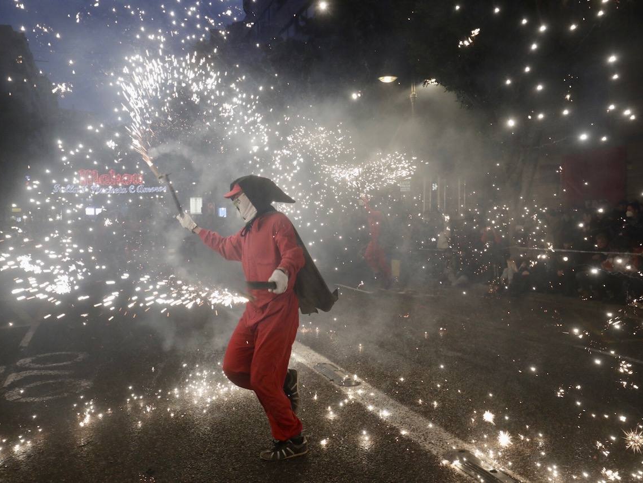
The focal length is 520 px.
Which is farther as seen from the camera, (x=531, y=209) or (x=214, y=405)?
(x=531, y=209)

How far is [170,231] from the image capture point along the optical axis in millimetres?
20208

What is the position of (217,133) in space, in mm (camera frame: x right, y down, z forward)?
(-6340, -6543, 31645)

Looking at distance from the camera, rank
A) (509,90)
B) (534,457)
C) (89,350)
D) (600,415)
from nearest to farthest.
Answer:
(534,457) < (600,415) < (89,350) < (509,90)

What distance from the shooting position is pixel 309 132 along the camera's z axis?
2423cm

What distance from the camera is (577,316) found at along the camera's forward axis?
29.9 feet

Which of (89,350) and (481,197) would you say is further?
(481,197)

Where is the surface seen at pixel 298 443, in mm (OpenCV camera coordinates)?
(-167, 1442, 3724)

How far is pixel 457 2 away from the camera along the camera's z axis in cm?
1253

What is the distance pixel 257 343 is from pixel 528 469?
2047mm

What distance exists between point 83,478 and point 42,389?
7.40 feet

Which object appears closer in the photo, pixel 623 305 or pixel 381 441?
pixel 381 441

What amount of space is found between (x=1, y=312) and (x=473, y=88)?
1189 cm

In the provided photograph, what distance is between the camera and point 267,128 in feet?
85.2

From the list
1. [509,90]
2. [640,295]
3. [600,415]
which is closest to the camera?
[600,415]

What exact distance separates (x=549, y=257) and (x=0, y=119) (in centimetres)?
2505

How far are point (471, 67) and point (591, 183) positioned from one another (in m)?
6.80

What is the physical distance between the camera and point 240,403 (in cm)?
478

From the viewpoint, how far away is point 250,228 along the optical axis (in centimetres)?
407

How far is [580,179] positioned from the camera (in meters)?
17.3

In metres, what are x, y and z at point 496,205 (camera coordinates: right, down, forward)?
(6.36, -1.30, 18.93)

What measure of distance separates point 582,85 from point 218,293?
34.5 feet

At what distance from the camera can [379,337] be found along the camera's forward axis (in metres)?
7.46
